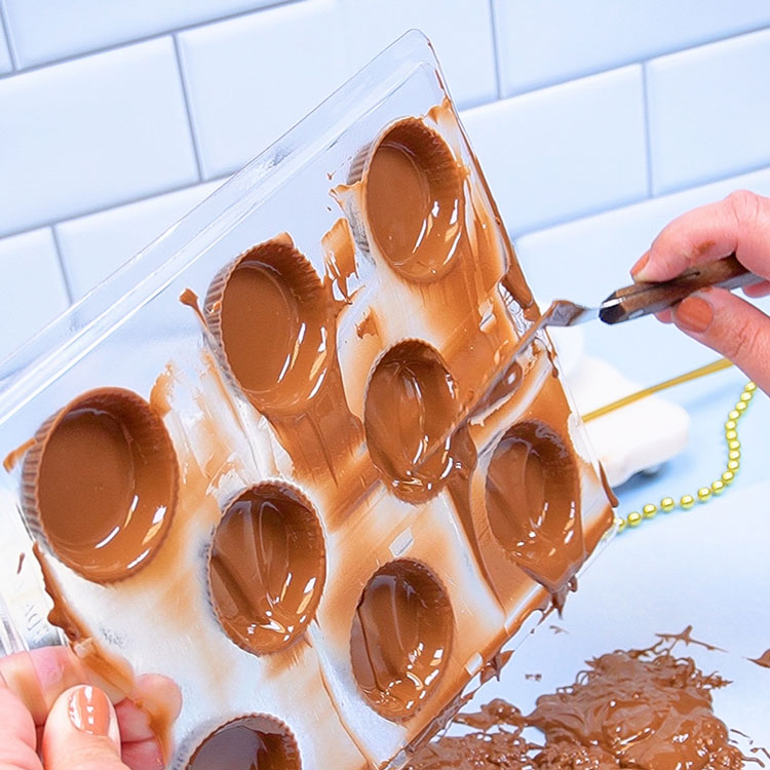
Straight-line distance, the round chocolate cup at x=102, y=485 to the spot at x=335, y=218: 0.088 meters.
The distance from the spot at x=764, y=559 to the spot at x=456, y=226 is 0.170 meters.
In this photo, of the round chocolate cup at x=102, y=485 and the spot at x=492, y=312, the one closer to the camera is the round chocolate cup at x=102, y=485.
In this photo, of the spot at x=456, y=226 and the spot at x=764, y=559, the one closer to the camera is the spot at x=456, y=226.
From the lens, the spot at x=335, y=218 is about 0.445 meters away.
